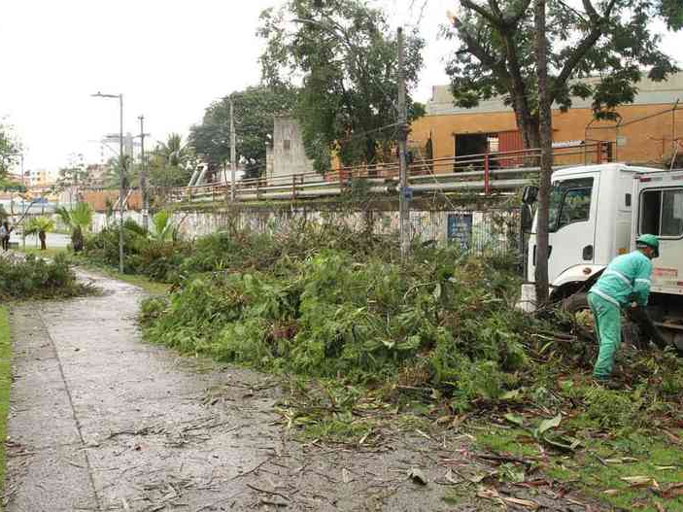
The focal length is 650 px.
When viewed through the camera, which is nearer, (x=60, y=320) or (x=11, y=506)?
(x=11, y=506)

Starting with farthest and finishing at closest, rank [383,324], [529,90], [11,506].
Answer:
1. [529,90]
2. [383,324]
3. [11,506]

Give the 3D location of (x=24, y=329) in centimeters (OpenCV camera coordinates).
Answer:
(-588, 137, 1196)

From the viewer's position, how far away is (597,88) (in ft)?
76.4

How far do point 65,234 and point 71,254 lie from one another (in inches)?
1251

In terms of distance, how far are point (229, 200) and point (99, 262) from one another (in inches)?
287

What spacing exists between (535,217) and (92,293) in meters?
12.6

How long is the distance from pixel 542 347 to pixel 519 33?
16.3 meters

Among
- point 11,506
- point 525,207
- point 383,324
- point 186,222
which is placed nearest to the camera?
point 11,506

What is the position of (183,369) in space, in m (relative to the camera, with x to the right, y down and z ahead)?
(-2.08, 1.49, 8.49)

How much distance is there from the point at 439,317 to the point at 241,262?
247 inches

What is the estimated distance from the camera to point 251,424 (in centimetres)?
605

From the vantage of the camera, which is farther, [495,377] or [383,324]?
[383,324]

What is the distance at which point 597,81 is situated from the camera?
29.9 metres

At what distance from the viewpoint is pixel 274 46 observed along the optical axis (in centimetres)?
2627

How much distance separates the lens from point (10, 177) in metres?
42.0

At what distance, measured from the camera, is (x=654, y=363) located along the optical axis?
7074 millimetres

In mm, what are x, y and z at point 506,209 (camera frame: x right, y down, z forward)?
(4679, -1322, 18467)

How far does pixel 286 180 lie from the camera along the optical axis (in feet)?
139

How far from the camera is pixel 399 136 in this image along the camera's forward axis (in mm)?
17120

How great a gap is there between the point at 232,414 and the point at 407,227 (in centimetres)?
1048

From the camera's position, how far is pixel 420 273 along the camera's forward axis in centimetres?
868

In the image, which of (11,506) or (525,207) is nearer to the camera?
(11,506)
